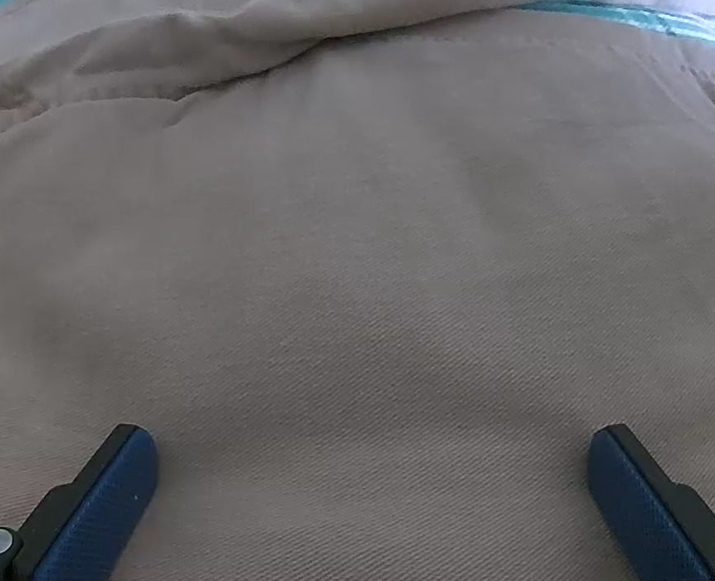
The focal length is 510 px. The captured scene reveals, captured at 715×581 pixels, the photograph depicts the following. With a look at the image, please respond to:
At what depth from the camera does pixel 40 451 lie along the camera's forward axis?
100mm

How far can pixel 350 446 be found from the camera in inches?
4.04

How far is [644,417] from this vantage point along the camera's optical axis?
0.10m

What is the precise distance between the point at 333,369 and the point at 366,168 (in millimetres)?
59

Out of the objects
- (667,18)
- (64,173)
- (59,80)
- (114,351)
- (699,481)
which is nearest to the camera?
(699,481)

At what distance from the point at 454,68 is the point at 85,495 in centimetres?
17.1

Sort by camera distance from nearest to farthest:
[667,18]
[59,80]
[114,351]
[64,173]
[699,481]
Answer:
[699,481] < [114,351] < [64,173] < [59,80] < [667,18]

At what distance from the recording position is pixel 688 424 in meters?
0.10

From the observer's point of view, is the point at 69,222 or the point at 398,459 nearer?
the point at 398,459

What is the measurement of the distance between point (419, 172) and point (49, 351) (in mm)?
110

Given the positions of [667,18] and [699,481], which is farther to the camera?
[667,18]

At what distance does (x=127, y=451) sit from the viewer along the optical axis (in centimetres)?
9.1

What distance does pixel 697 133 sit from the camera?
149mm

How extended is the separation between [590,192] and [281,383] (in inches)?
3.86

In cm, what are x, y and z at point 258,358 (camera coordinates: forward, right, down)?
(11.3, -2.2, 1.5)

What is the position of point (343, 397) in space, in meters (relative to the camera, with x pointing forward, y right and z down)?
(0.108, -0.003, 0.023)

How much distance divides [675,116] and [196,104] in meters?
0.17

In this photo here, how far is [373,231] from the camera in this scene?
0.419ft

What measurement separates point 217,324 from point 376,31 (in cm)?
13.9

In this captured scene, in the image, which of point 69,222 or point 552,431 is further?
point 69,222

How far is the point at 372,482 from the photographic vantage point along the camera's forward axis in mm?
98

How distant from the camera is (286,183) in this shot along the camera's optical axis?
0.14 m

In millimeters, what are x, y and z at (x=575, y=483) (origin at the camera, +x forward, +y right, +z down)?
(95, 45, 41)
